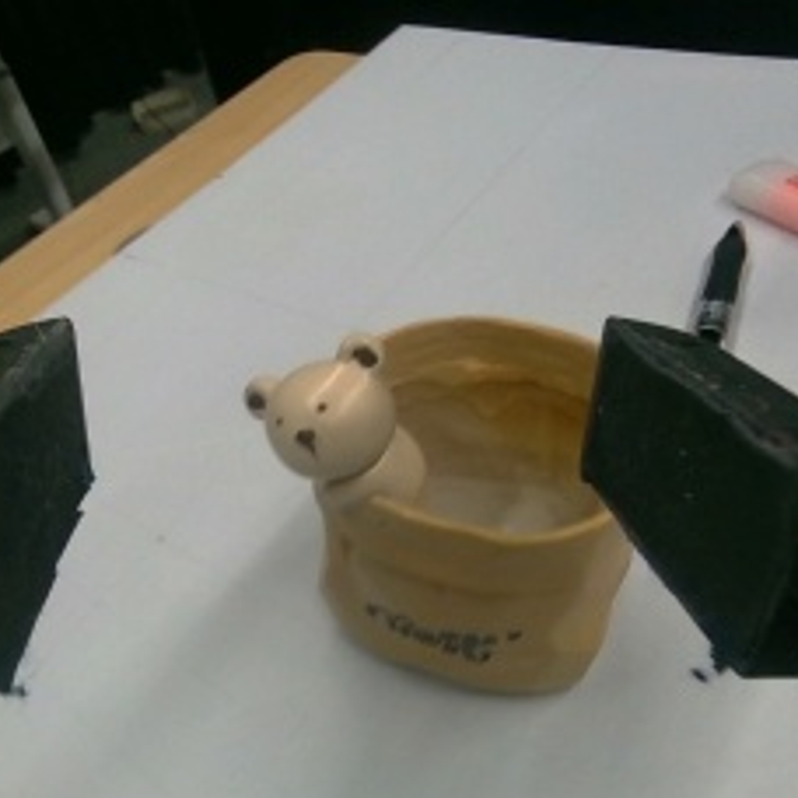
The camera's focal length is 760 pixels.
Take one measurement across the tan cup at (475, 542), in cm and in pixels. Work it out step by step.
Real span ~ 9.2 cm
Endpoints: (433, 674), (543, 331)
Span in the image = sqrt((543 - 433)**2 + (674 - 331)**2) = 360 px
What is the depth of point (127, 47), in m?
2.132
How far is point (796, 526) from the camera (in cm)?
7.3
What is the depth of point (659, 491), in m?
0.095
